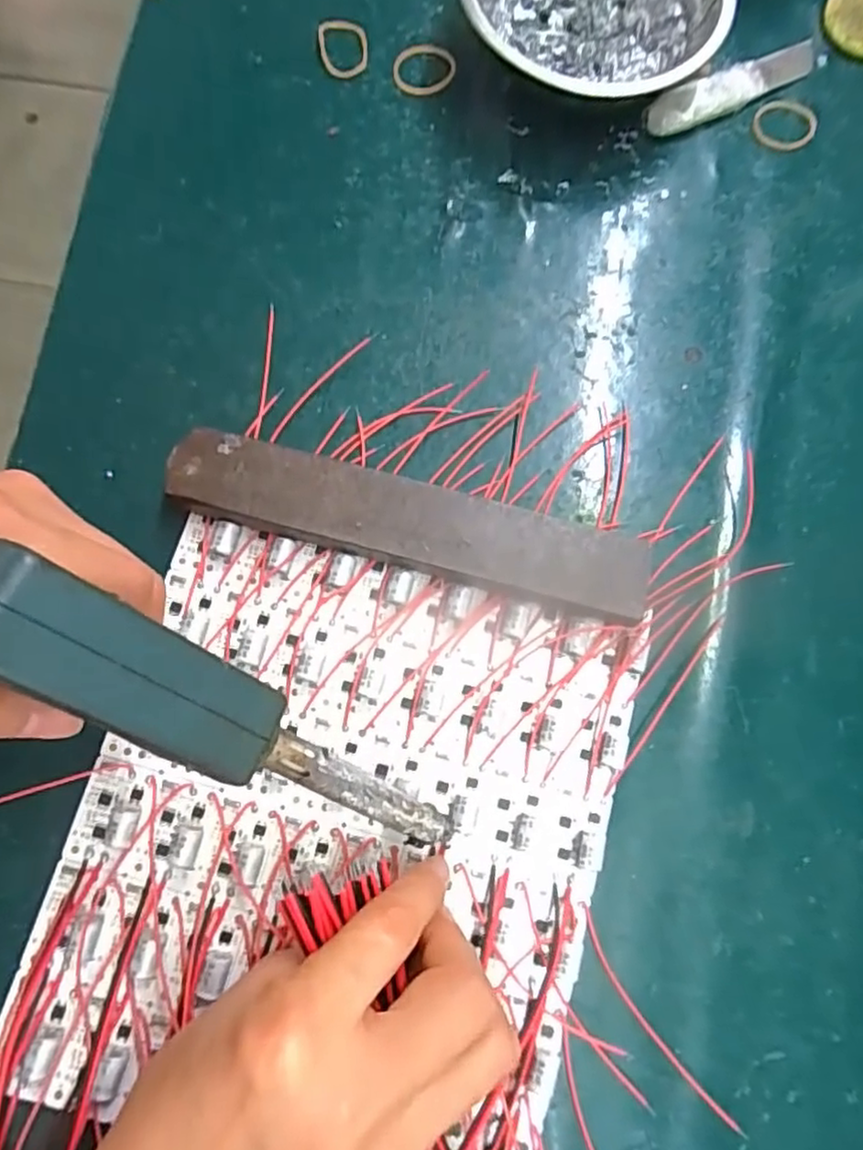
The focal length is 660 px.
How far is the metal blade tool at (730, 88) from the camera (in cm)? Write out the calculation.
Edge pixels: (646, 123), (815, 56)
Actual size across the line of sight: about 9.1 cm
Apparent size = sqrt((815 - 646)^2 + (123 - 56)^2) = 182 px
Depth = focal length * actual size / apparent size = 660 * 9.1 / 182 = 33.0 cm
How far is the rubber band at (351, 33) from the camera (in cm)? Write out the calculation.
Edge pixels: (342, 19), (342, 80)
Actual size across the line of sight: about 3.1 cm
Apparent size = 80 - 19 = 61 px
Depth = focal length * actual size / apparent size = 660 * 3.1 / 61 = 33.5 cm
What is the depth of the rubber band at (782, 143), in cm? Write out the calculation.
Edge pixels: (751, 126), (817, 126)
Actual size across the line of sight: about 3.3 cm
Apparent size = 817 - 751 = 66 px
Depth = focal length * actual size / apparent size = 660 * 3.3 / 66 = 33.0 cm
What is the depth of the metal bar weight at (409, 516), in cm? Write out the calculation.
Edge pixels: (167, 465), (648, 586)
Actual size across the line of sight: about 20.9 cm
Apparent size = sqrt((648 - 167)^2 + (586 - 465)^2) = 496 px
Depth = focal length * actual size / apparent size = 660 * 20.9 / 496 = 27.8 cm
